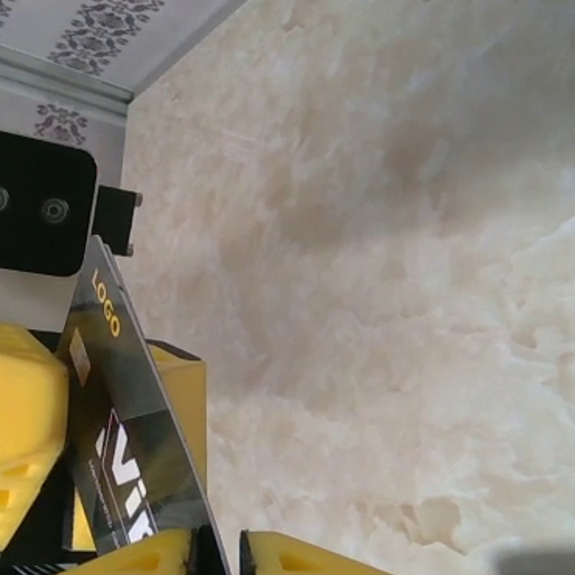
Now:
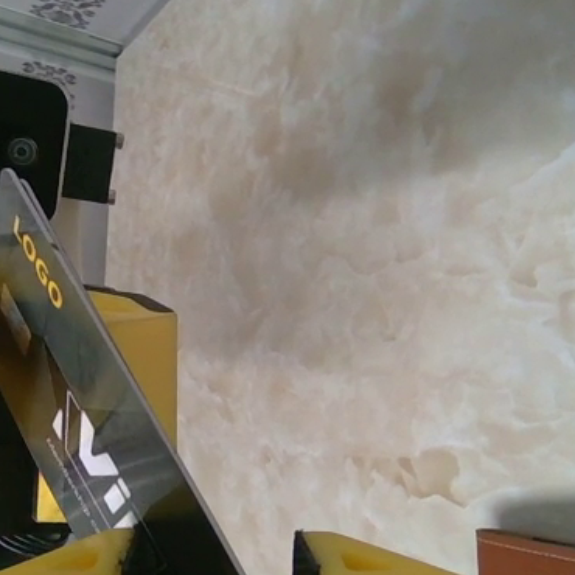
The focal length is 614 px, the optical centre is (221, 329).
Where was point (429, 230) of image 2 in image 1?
[434, 289]
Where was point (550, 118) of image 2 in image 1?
[550, 193]
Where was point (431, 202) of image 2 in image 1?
[436, 263]
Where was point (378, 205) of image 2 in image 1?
[385, 263]
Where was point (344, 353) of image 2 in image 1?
[349, 401]
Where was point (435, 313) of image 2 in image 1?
[439, 367]
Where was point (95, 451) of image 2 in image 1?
moved
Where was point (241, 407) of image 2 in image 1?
[244, 449]
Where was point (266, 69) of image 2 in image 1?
[278, 127]
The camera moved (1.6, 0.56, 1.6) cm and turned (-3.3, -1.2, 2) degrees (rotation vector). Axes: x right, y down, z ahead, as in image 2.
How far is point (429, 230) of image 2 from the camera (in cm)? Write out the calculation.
In image 1: (434, 289)
Lens distortion: small
Without the rotation = (434, 289) rotated by (3.3, 1.2, -2) degrees = (448, 245)
Disparity in x = 448 − 429 = 19 px
Pixels from centre = 448 − 221 = 227 px
Depth = (focal length × move right − pixels from centre × move ahead) ÷ disparity = (614 × 1.6 − 227 × 1.6) ÷ 19 = (982.4 − 363.2) ÷ 19 = 619.2 ÷ 19 = 32.6 cm
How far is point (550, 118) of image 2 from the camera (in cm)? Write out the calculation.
In image 1: (550, 193)
Lens distortion: small
Without the rotation = (550, 193) rotated by (3.3, 1.2, -2) degrees = (566, 142)
Disparity in y = 142 − 118 = 24 px
Pixels from centre = 142 − 329 = -187 px
Depth = (focal length × move down − pixels from centre × move ahead) ÷ disparity = (614 × 0.56 − (-187) × 1.6) ÷ 24 = (343.84 − (-299.2)) ÷ 24 = 643.04 ÷ 24 = 26.8 cm
